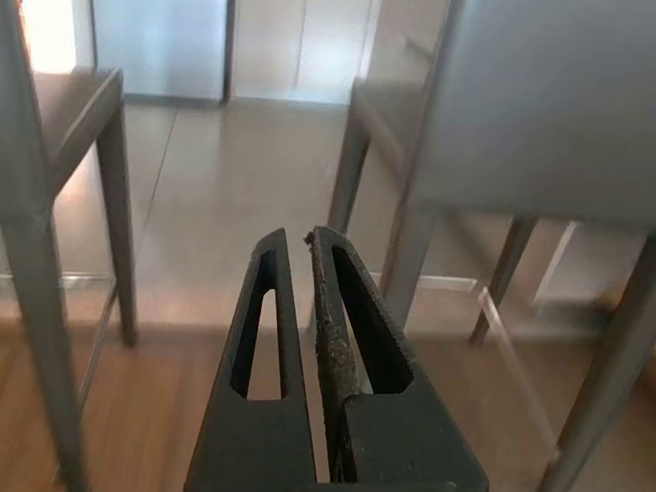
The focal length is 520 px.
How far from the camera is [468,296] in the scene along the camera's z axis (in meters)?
1.36

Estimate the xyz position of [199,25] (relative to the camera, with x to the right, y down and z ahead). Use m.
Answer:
(-0.574, -0.981, 2.278)

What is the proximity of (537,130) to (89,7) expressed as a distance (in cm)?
228.2

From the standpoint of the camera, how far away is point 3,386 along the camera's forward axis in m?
0.88

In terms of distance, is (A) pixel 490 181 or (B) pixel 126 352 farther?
(B) pixel 126 352

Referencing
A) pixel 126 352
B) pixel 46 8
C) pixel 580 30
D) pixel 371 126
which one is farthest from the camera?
pixel 46 8

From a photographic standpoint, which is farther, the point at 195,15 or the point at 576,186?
the point at 195,15

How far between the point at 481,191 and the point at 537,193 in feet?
0.20

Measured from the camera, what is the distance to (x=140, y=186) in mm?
1640

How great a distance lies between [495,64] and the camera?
0.50 m

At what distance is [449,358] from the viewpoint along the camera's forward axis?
1147 millimetres

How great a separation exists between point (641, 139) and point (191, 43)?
2.14m

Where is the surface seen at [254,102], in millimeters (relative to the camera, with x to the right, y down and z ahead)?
(-373, -713, 2575)

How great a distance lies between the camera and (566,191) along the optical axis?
58.3cm

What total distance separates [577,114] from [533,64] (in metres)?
0.07

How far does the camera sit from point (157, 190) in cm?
163.6

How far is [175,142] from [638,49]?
1.75m

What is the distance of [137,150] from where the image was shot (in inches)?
73.90

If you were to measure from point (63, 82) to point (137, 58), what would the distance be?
1837 millimetres

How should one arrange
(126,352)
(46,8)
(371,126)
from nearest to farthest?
(371,126), (126,352), (46,8)

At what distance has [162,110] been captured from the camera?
227.9 cm

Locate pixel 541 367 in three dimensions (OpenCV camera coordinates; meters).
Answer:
(0.455, 0.263, 1.174)

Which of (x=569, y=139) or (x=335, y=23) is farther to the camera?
(x=335, y=23)
